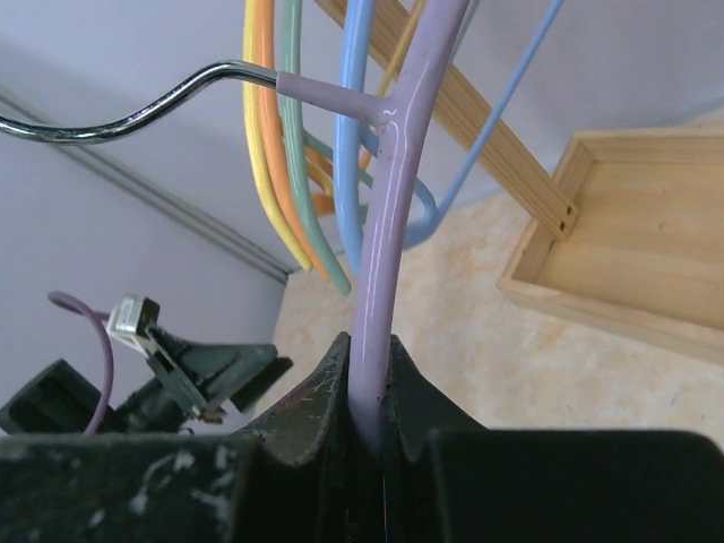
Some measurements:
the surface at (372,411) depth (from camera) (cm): 10
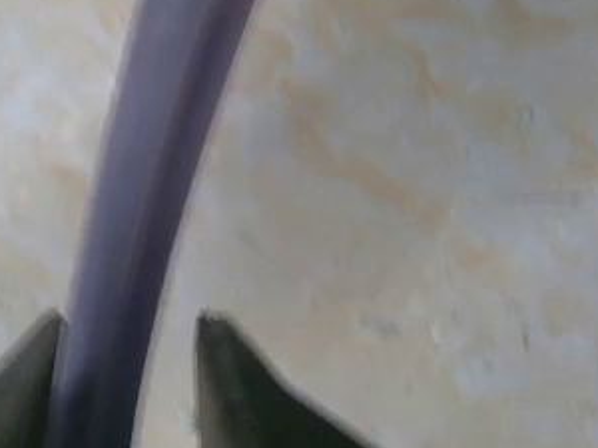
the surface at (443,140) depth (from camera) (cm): 24
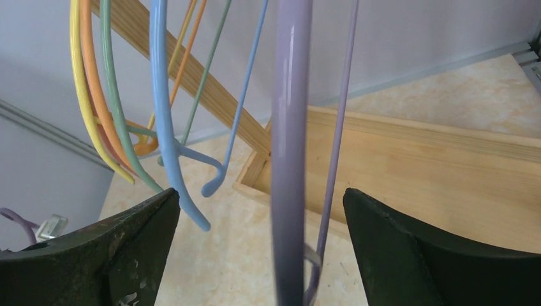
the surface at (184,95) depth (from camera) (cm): 70
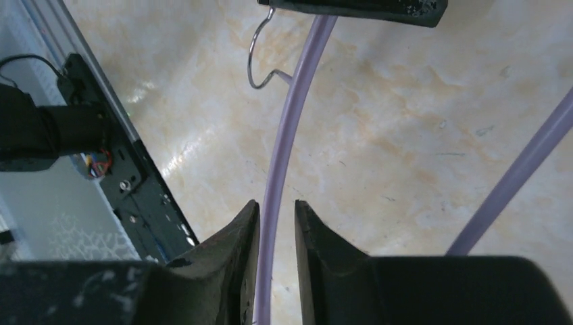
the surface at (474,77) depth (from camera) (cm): 19
